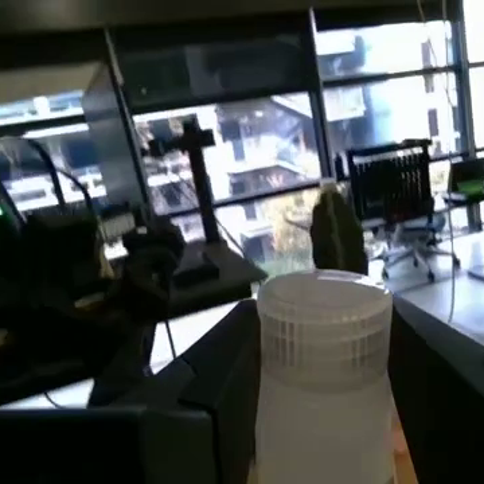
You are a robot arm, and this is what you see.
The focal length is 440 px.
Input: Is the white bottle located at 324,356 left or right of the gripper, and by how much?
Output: left by 0.2 cm
